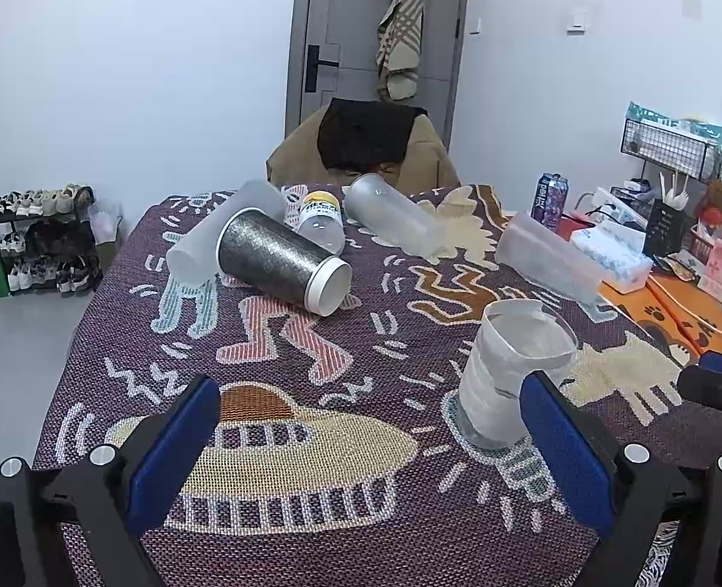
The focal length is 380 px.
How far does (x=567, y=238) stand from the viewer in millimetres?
678

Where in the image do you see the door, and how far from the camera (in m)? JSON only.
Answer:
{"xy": [378, 1], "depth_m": 1.431}

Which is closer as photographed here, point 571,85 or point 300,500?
point 300,500

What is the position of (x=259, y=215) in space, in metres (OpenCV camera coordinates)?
(-0.113, -0.086, 0.405)

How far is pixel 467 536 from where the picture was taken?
202 mm

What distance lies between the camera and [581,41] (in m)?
0.934

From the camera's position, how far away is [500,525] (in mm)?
209

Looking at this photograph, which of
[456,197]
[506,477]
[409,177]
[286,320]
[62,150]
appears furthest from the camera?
[62,150]

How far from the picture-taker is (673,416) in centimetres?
27.8

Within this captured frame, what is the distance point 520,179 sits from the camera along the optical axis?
1.431 m

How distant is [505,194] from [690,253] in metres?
0.988

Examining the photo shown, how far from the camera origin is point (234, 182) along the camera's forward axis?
1.753 metres

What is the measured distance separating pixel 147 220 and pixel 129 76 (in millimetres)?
1404

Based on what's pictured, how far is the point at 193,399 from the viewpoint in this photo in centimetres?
9.5

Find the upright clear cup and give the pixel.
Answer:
[510, 369]

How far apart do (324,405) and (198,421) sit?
8.10 inches

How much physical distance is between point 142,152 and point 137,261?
148.4 cm

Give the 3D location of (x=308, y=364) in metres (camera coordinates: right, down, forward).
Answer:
(-0.047, 0.064, 0.332)

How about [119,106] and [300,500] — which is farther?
[119,106]
